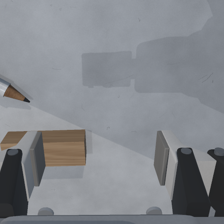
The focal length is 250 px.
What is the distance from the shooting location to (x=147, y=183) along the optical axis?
0.33m

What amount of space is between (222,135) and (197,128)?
0.03m

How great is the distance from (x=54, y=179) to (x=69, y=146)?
0.252 ft

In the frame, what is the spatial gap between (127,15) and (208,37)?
0.280 ft

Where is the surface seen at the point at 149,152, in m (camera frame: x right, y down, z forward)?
(0.046, 0.051, 0.312)

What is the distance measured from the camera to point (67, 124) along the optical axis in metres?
0.29

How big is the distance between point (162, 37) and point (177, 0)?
0.117ft

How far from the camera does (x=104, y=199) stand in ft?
1.12

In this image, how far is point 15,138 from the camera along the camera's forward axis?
10.84 inches

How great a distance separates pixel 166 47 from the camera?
0.853ft

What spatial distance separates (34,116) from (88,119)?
62 millimetres

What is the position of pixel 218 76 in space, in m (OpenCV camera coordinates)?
(0.115, -0.039, 0.276)

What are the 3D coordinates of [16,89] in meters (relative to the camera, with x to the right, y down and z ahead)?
(-0.104, -0.025, 0.269)

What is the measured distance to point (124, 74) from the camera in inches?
10.60

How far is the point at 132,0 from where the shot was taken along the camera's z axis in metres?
0.24

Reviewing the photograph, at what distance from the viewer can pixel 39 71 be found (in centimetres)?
26.2

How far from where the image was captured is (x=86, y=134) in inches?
11.68

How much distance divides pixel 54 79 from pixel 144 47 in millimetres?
100
